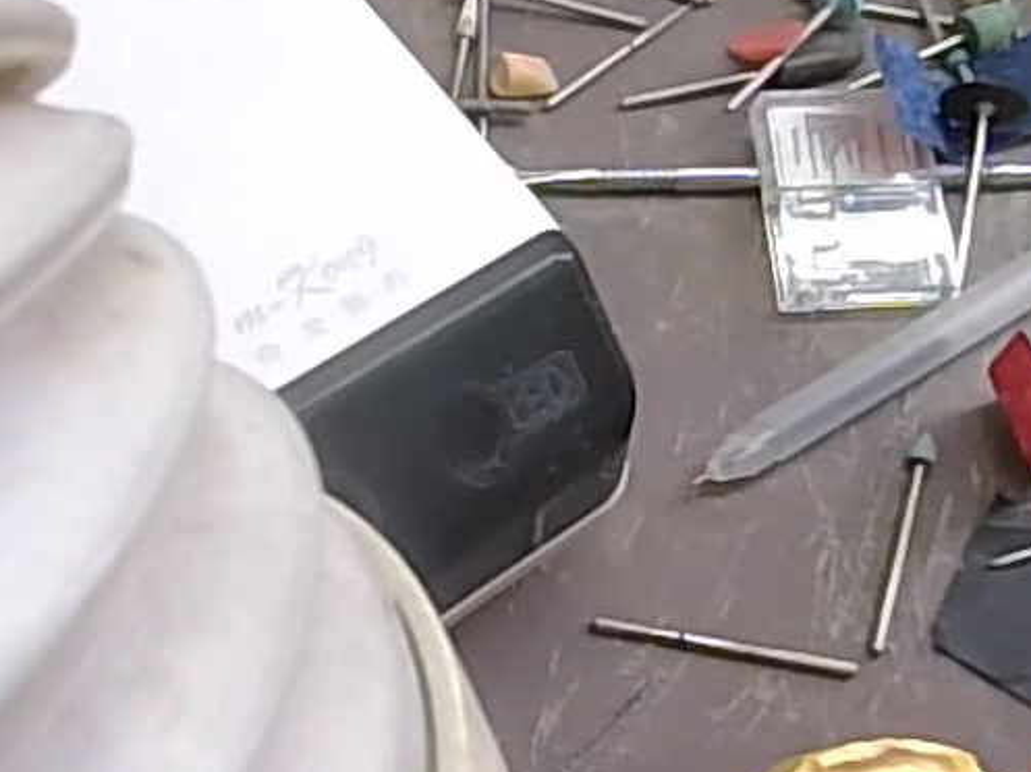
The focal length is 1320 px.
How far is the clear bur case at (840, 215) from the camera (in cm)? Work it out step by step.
Edges: (851, 86), (851, 315)
Physical size ≈ 4.5 cm
Size in pixels = 315 - 86 = 229 px
Distance from the camera = focal length · physical size / size in pixels = 1320 · 4.5 / 229 = 25.9 cm
